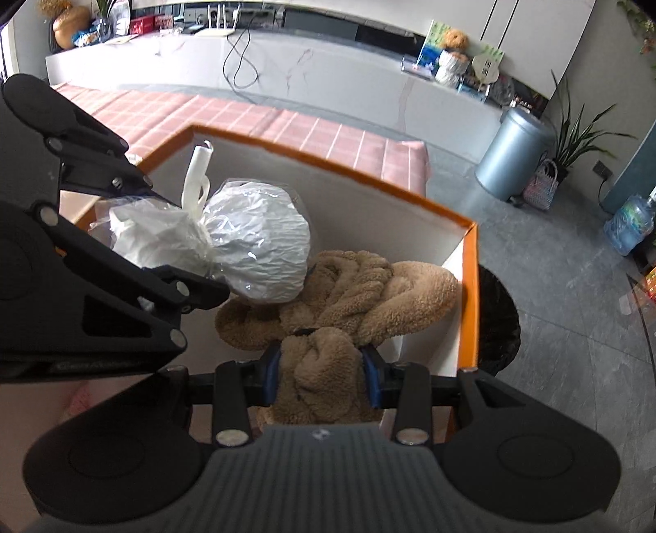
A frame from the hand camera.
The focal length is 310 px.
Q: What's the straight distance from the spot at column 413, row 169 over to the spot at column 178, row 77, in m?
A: 1.53 m
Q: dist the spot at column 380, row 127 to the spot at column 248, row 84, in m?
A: 0.67 m
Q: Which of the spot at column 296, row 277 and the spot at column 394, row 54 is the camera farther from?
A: The spot at column 394, row 54
